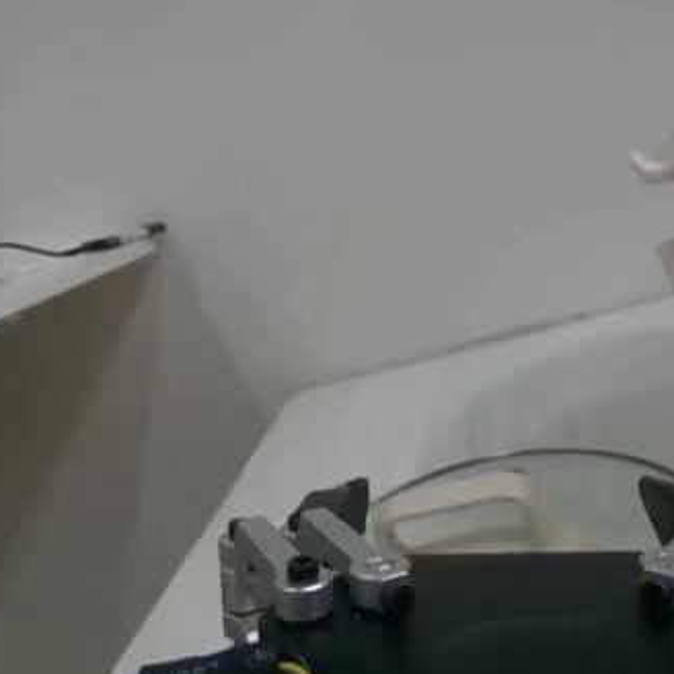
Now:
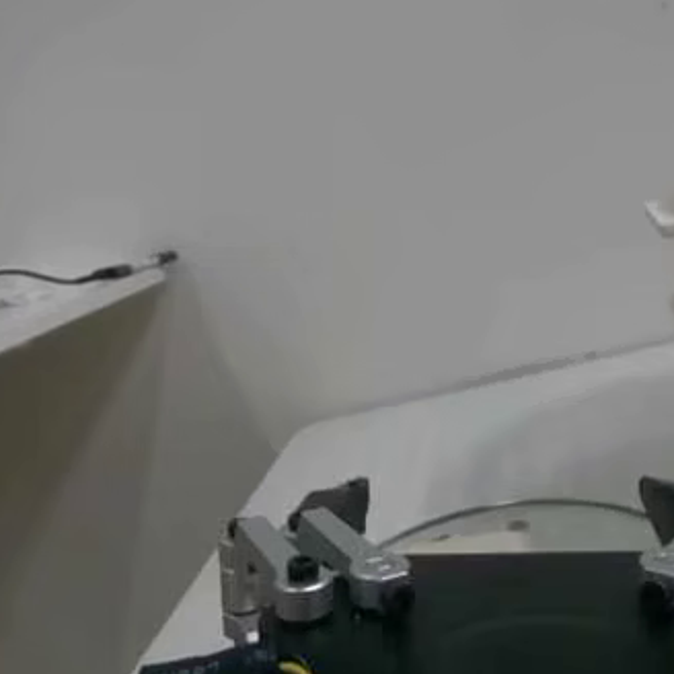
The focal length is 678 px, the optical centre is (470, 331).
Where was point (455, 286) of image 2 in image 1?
[443, 250]
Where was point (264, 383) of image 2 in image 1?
[256, 352]
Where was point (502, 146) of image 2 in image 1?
[487, 108]
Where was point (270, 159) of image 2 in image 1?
[255, 126]
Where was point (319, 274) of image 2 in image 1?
[308, 241]
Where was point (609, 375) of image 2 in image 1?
[597, 332]
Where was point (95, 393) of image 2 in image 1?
[88, 367]
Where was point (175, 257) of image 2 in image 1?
[164, 229]
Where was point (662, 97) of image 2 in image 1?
[645, 55]
